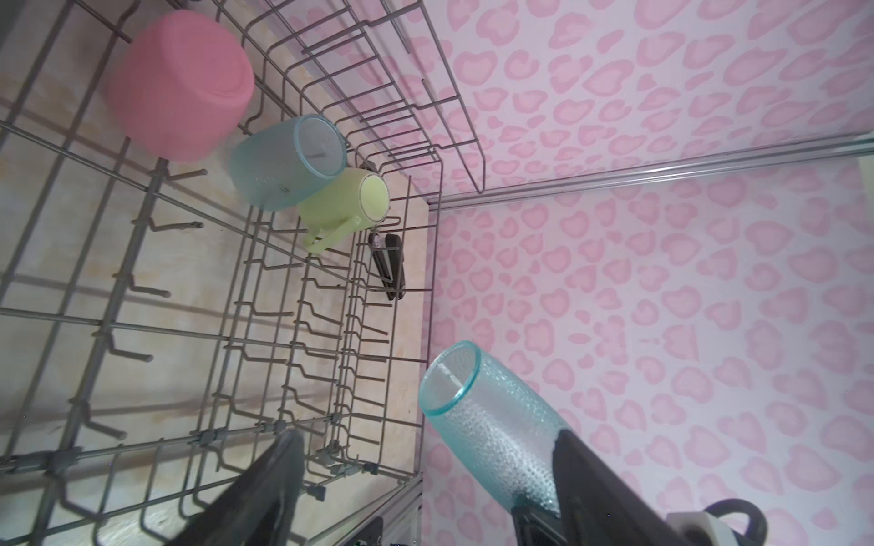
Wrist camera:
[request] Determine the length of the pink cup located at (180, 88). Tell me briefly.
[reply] around 0.118 metres
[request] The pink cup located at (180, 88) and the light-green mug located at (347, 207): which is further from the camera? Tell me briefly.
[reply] Looks like the light-green mug.
